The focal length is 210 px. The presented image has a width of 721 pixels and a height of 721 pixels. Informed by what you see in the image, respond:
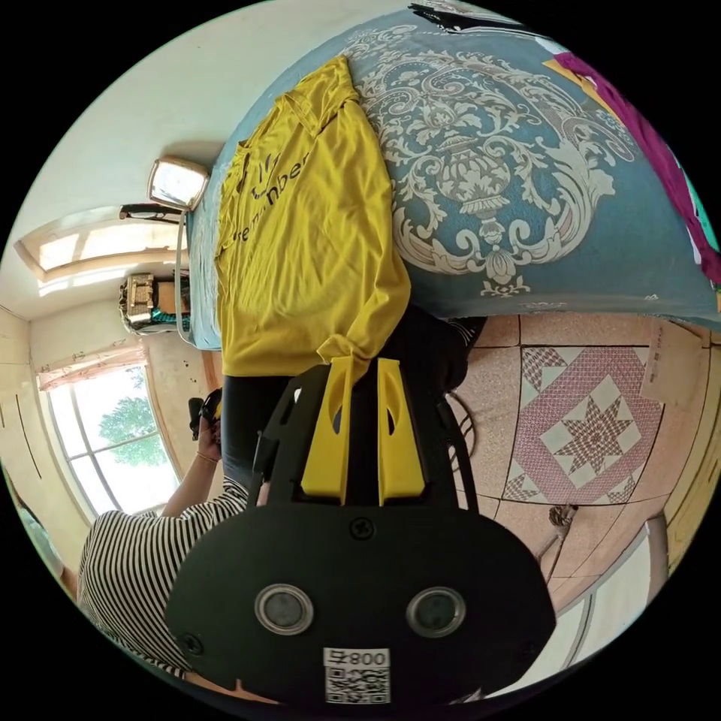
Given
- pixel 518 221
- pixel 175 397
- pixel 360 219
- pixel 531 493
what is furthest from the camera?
pixel 175 397

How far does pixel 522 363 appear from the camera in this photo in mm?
640

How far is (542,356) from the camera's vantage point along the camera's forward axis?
58.5 cm

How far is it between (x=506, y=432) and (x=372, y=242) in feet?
2.808

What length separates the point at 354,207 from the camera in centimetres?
23.6

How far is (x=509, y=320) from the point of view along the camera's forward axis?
64.3 centimetres

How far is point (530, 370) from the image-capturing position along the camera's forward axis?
24.47 inches

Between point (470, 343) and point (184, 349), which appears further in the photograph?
point (184, 349)

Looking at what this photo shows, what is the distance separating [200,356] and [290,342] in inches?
149.54

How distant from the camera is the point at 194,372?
3009 millimetres

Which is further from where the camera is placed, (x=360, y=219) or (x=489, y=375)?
(x=489, y=375)

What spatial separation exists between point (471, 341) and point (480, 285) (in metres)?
0.538

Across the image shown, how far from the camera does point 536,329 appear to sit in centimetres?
58.3

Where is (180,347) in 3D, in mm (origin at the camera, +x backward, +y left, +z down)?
(-2792, 3105, -308)

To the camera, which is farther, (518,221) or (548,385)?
(548,385)

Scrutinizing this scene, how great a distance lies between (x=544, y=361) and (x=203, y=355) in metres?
4.222

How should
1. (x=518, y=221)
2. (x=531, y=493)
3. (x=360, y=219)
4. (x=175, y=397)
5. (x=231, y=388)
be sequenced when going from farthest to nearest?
1. (x=175, y=397)
2. (x=531, y=493)
3. (x=231, y=388)
4. (x=360, y=219)
5. (x=518, y=221)

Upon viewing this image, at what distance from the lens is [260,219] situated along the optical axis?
1.300ft

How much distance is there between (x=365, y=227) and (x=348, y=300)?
0.330 ft

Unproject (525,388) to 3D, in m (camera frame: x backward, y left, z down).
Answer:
(-0.644, -0.602, 0.086)

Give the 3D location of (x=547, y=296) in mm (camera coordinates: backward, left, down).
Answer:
(-193, -228, -85)

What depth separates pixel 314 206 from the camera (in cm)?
28.1

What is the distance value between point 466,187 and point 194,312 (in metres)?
1.442
